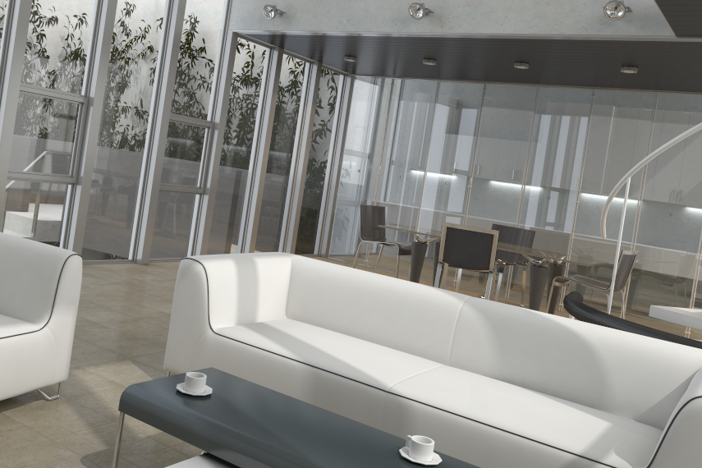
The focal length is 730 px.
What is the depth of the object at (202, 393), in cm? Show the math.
Opposite edges: (175, 388), (212, 391)
True span ≈ 13.4 cm
Span in the image = √((212 − 175)² + (391 − 388)²) = 37 px
Distance = focal length × true span / span in the image = 730 × 13.4 / 37 = 264.4 cm
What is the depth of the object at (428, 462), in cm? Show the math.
Opposite edges: (398, 452), (442, 460)
True span ≈ 14.2 cm
Span in the image = √((442 − 398)² + (460 − 452)²) = 45 px
Distance = focal length × true span / span in the image = 730 × 14.2 / 45 = 230.4 cm
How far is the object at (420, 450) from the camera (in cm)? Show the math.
Opposite edges: (405, 446), (434, 446)
True span ≈ 9.2 cm
Span in the image = 434 − 405 = 29 px
Distance = focal length × true span / span in the image = 730 × 9.2 / 29 = 231.6 cm
